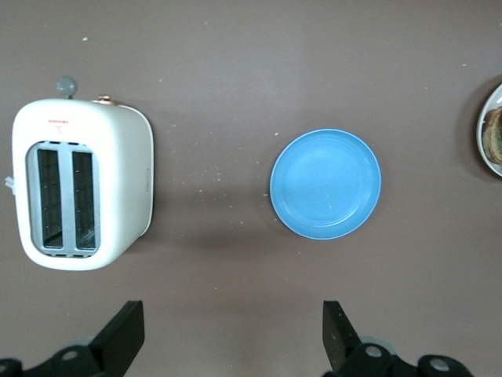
(1) What side-to-side motion aligns the claw with the blue plate seen at (325, 180)?
Solution: right: 0.139 meters
(2) Teleop question: on the wrist feed, do I drive up or down to aim at the blue plate seen at (325, 180)?
Solution: up
(3) How far from the camera would you say the blue plate seen at (325, 180) is?
Solution: 0.551 meters
